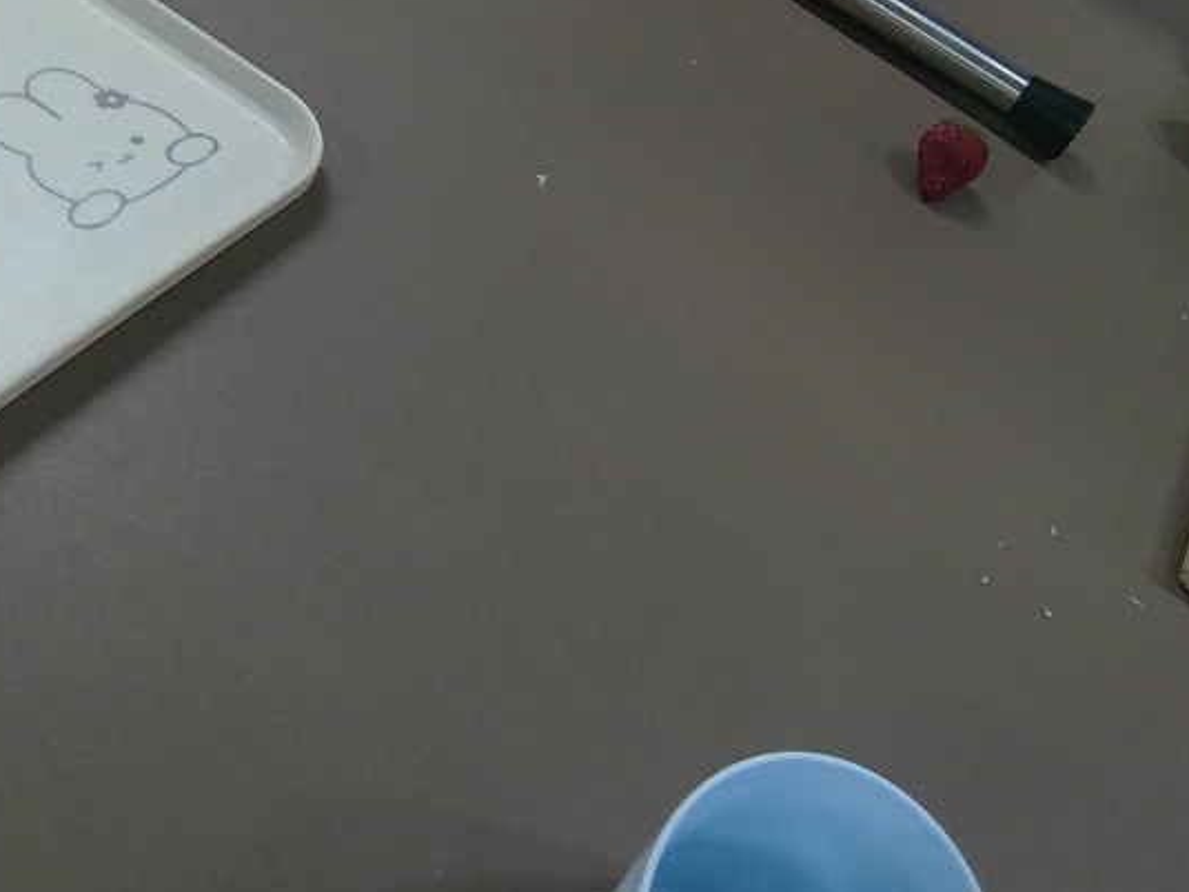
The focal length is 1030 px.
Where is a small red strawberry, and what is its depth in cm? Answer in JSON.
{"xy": [950, 149], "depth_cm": 46.7}
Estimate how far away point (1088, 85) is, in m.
0.593
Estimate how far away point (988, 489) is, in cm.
39.1
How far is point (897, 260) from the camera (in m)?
0.449
